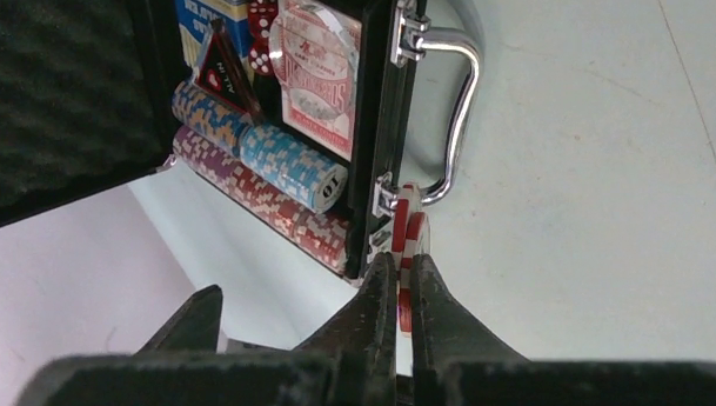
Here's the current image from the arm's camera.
<question>hey which is further back, the spot at pixel (677, 106) or the spot at pixel (121, 26)
(a) the spot at pixel (121, 26)
(b) the spot at pixel (677, 106)</question>
<answer>a</answer>
<question>Tell me how far into the scene the spot at pixel (152, 90) sits, measured from the camera.
(a) 63 centimetres
(b) 41 centimetres
(c) 148 centimetres
(d) 96 centimetres</question>
<answer>b</answer>
<question>Hey, which is nearer the camera, the spot at pixel (126, 259) or the spot at pixel (439, 214)?
(a) the spot at pixel (439, 214)
(b) the spot at pixel (126, 259)</question>
<answer>a</answer>
<question>Depth estimate for the spot at pixel (655, 357), please.
(a) 27 centimetres
(b) 17 centimetres
(c) 10 centimetres</question>
<answer>a</answer>
<question>From where this photo was taken, how far away is the spot at pixel (139, 14)?
(a) 6 centimetres
(b) 20 centimetres
(c) 36 centimetres
(d) 11 centimetres</question>
<answer>c</answer>
<question>Using depth, how far is the spot at pixel (139, 14) from the spot at pixel (152, 90)?
(a) 13 centimetres
(b) 6 centimetres
(c) 62 centimetres
(d) 29 centimetres</question>
<answer>b</answer>
<question>How far do you reckon the spot at pixel (677, 106) is from the spot at pixel (121, 26)?
(a) 23 centimetres
(b) 14 centimetres
(c) 36 centimetres
(d) 9 centimetres</question>
<answer>c</answer>
